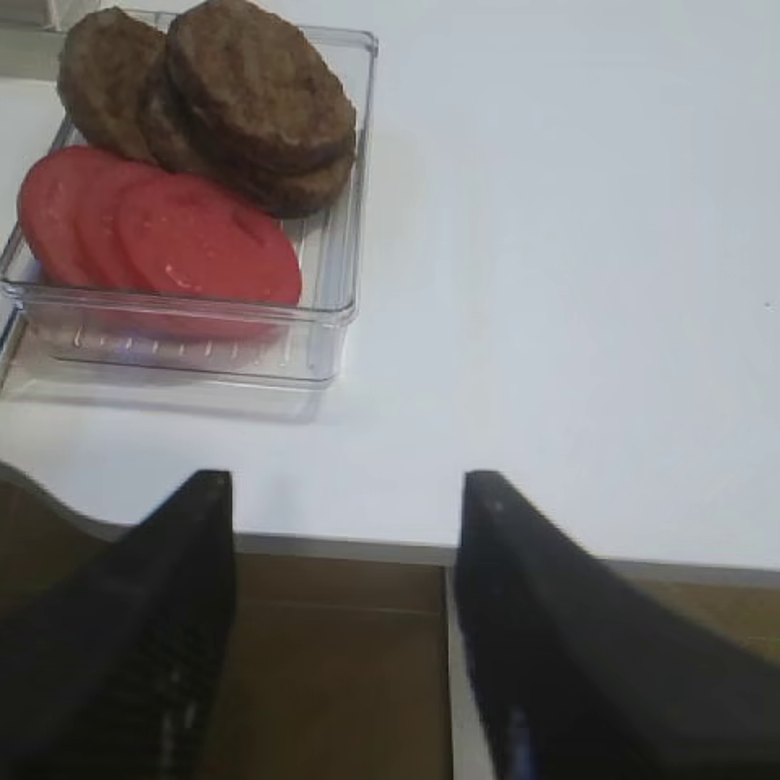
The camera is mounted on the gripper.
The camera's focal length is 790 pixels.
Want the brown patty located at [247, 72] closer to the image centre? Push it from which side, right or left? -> Left
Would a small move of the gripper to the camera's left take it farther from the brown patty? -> No
